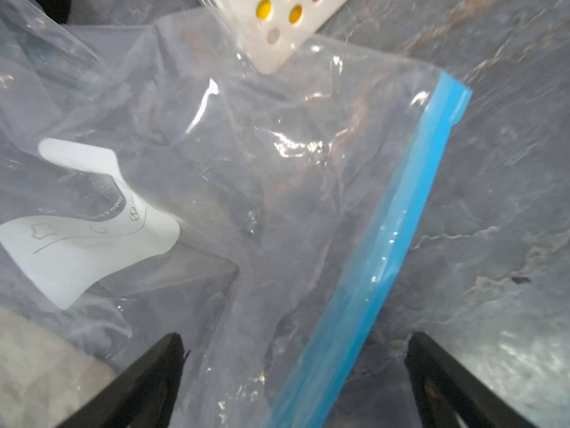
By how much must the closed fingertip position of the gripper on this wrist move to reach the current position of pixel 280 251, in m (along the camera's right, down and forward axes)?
(-0.004, -0.030, 0.038)

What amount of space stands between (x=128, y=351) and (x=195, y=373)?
0.051 metres

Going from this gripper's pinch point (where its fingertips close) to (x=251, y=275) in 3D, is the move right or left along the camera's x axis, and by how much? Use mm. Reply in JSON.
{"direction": "left", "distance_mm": 21}

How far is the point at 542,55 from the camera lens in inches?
4.24

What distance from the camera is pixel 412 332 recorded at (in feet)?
0.359

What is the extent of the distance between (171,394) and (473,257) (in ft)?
0.442

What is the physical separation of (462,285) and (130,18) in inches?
11.26

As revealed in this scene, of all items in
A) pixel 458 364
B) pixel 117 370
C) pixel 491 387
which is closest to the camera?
pixel 458 364

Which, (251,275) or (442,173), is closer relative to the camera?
(442,173)

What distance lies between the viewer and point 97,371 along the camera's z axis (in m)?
0.156

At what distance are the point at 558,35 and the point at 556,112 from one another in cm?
3.6

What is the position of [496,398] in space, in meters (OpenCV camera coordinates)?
(0.058, 0.047, 0.065)

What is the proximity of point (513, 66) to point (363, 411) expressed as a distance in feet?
0.549

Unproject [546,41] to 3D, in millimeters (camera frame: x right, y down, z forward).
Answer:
(122, -75, 108)

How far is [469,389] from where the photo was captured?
6.7cm

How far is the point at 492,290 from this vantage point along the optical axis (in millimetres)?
102

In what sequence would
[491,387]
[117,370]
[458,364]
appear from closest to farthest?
[458,364], [491,387], [117,370]

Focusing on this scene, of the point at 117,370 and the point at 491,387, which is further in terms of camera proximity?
the point at 117,370

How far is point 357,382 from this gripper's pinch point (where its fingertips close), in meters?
0.045

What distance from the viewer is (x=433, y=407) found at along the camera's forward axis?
0.081 metres

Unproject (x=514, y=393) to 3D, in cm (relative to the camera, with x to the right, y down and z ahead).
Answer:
(9.3, 6.8, 9.6)

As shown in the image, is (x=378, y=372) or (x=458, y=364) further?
(x=378, y=372)

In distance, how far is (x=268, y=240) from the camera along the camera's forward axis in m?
0.136

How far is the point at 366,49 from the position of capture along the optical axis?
0.132 m

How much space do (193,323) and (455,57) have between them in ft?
0.643

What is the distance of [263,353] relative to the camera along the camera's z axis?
12.9 centimetres

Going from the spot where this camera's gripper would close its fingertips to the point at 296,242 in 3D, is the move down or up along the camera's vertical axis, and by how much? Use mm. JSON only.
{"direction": "up", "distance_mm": 35}
